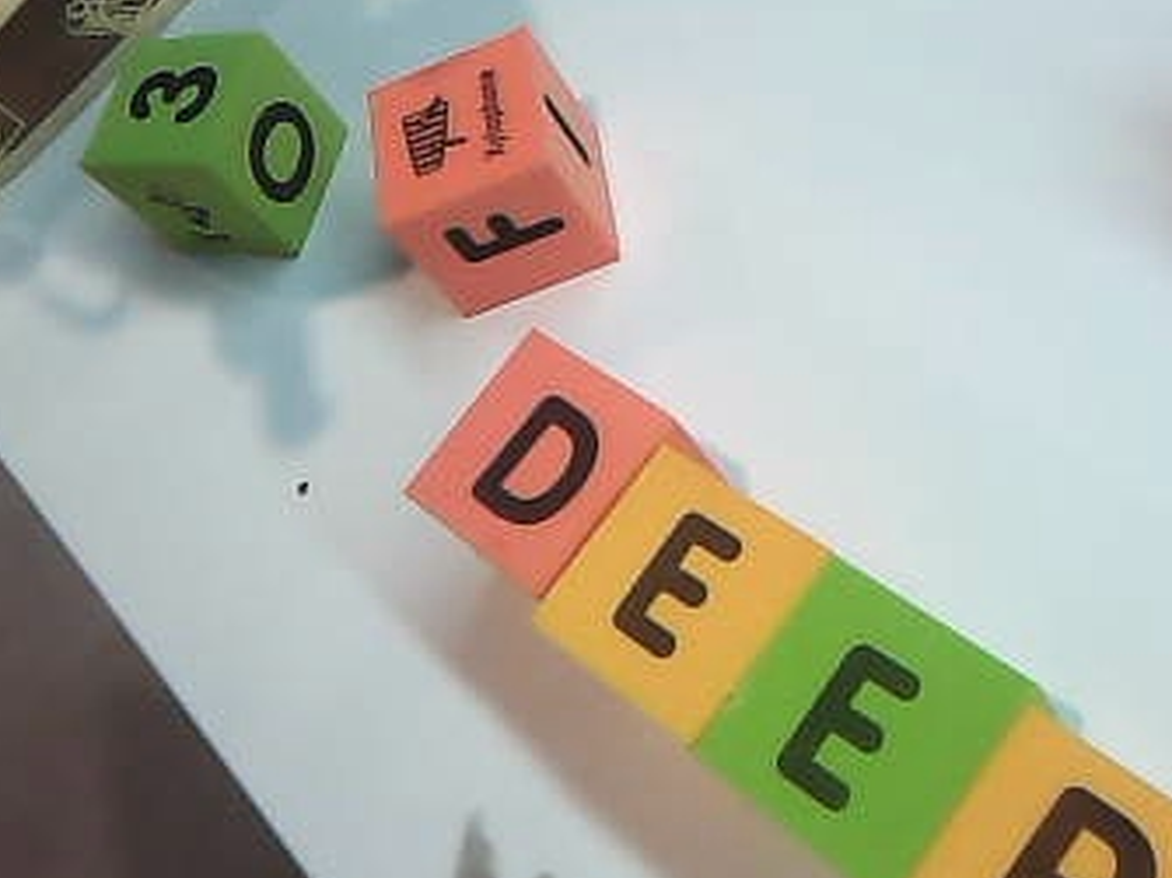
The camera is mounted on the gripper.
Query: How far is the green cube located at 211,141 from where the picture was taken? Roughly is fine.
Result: approximately 47 cm
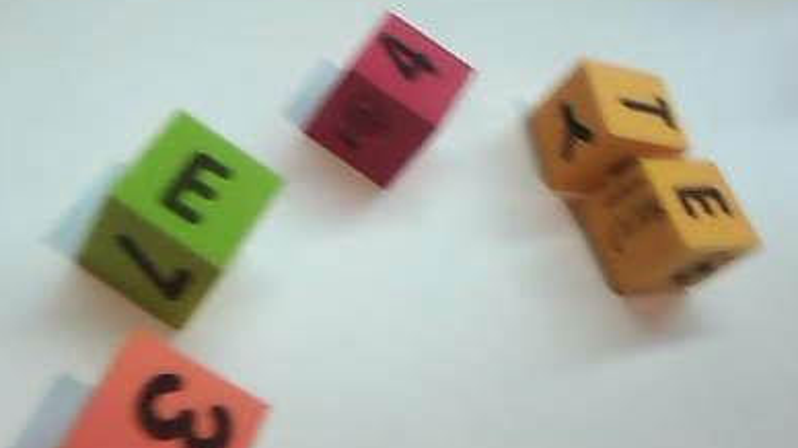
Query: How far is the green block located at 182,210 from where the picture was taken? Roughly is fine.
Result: approximately 33 cm
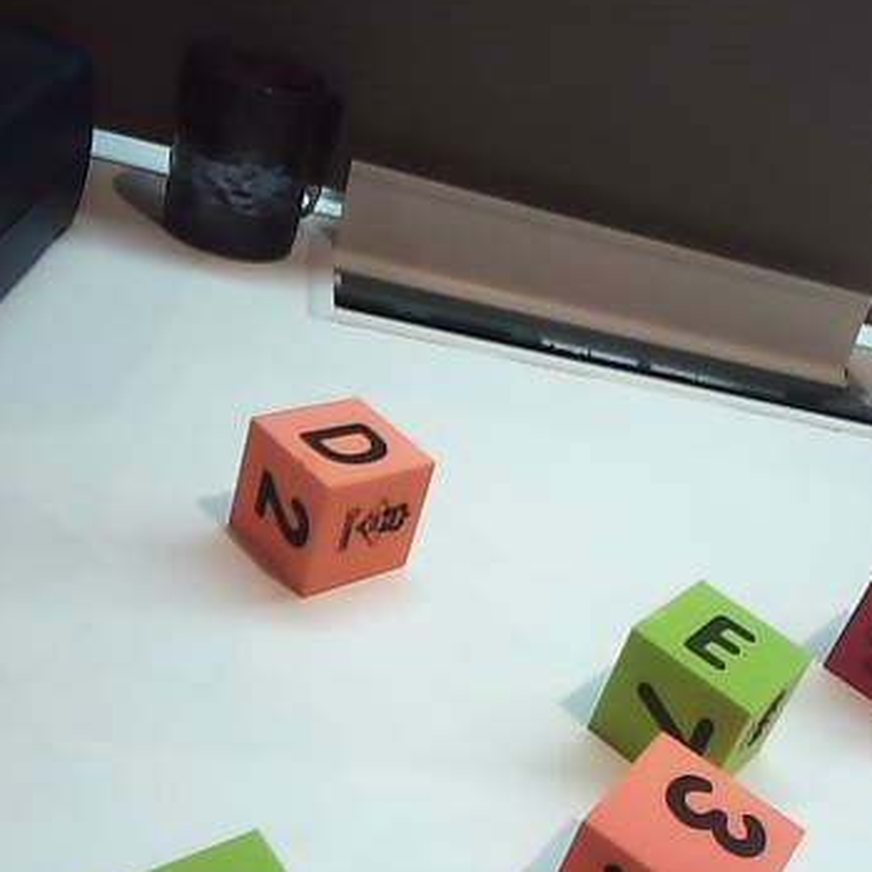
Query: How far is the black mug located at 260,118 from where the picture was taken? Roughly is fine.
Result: approximately 62 cm
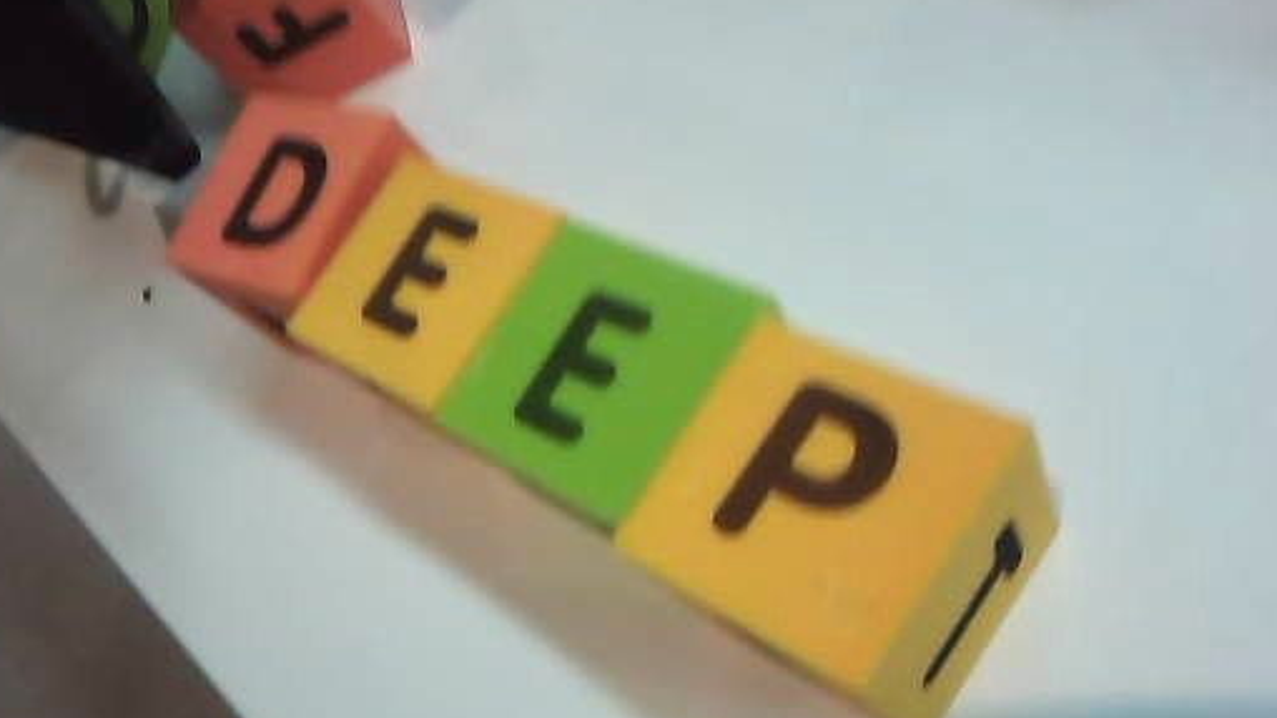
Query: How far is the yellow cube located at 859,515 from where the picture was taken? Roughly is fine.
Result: approximately 18 cm
